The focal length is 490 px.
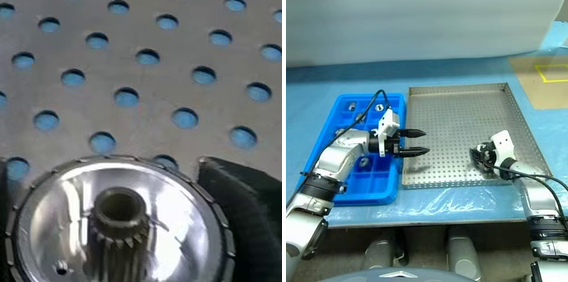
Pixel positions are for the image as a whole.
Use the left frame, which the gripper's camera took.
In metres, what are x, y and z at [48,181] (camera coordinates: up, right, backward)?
(-0.008, -0.018, -0.093)

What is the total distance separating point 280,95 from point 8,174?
0.232 ft

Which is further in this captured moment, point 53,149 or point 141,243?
point 53,149

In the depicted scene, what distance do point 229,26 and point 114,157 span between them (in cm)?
6.3

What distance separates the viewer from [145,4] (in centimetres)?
14.4

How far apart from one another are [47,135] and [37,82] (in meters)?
0.02

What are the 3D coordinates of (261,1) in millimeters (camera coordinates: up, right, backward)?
(41, 35, -149)

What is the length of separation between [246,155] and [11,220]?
0.06 metres

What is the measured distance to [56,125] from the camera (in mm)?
116

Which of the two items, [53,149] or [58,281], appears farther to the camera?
[53,149]

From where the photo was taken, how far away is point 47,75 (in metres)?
0.12

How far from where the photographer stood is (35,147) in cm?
11.2

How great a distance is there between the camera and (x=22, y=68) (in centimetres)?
12.8

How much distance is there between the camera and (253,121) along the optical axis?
0.404ft

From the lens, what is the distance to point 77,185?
0.09 meters

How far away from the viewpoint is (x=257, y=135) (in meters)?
0.12

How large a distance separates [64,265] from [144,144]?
41mm

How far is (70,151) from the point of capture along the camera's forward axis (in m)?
0.11

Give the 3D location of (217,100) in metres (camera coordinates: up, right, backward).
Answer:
(0.010, 0.018, -0.126)

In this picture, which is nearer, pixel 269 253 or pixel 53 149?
pixel 269 253
